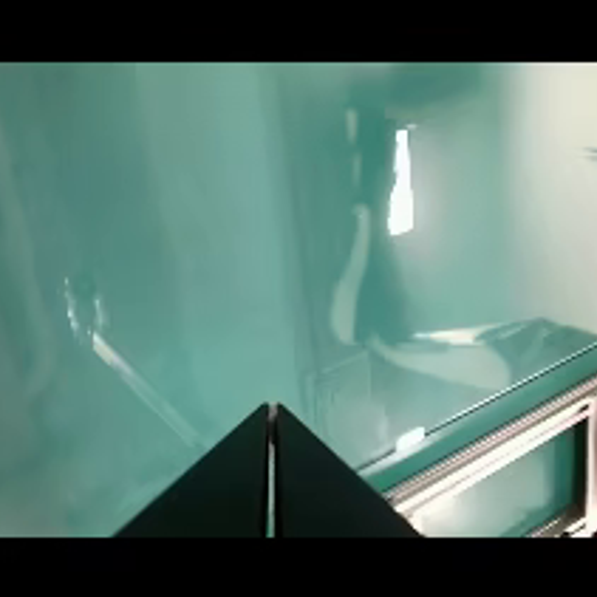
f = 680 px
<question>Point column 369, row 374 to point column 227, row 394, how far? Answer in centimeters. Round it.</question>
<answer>Roughly 11 cm.</answer>
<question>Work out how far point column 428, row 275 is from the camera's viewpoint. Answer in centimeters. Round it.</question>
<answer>Roughly 47 cm.</answer>
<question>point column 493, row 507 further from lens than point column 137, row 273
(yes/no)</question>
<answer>Yes.</answer>
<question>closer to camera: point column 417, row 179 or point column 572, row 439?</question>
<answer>Point column 417, row 179.</answer>
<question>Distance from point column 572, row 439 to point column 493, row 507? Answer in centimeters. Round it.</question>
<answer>Roughly 10 cm.</answer>
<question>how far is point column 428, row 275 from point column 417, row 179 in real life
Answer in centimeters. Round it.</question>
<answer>Roughly 7 cm.</answer>
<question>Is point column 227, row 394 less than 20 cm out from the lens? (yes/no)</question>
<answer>No.</answer>
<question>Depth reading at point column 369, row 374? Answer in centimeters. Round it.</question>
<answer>Roughly 46 cm.</answer>
